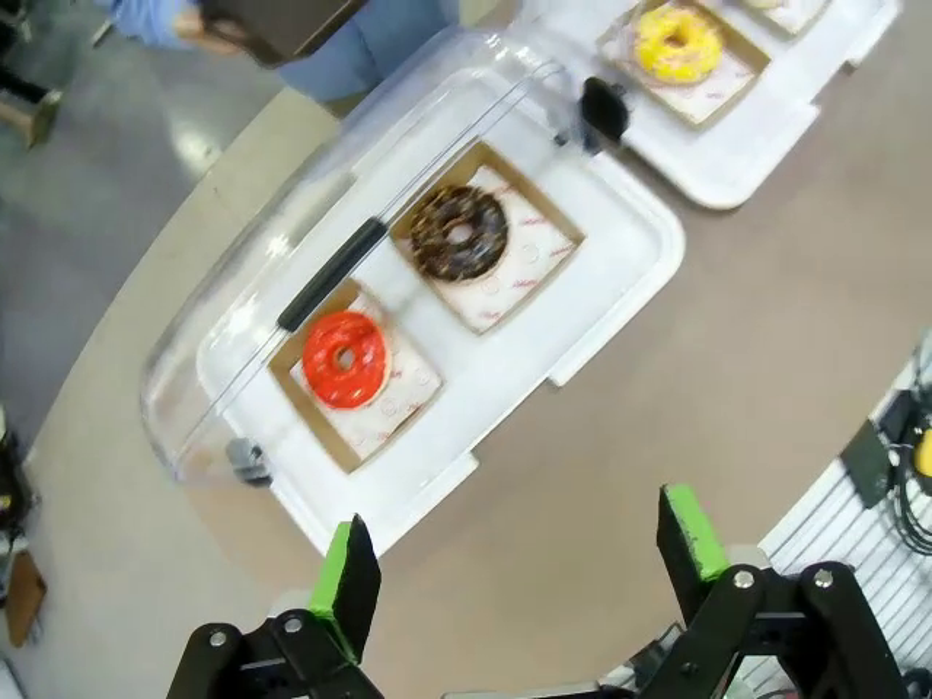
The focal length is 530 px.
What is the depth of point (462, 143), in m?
0.317
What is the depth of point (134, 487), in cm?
162.8
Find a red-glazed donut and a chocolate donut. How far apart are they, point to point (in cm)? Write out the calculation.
Red-glazed donut: pixel (344, 360), depth ≈ 50.0 cm
Chocolate donut: pixel (460, 222), depth ≈ 46.9 cm
Gap across the image ≈ 16.9 cm
Depth gap = 50.0 - 46.9 = 3.1 cm
Distance = √(gap across the image² + depth gap²) = √(16.9² + 3.1²) = 17.2 cm
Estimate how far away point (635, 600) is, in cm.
44.5
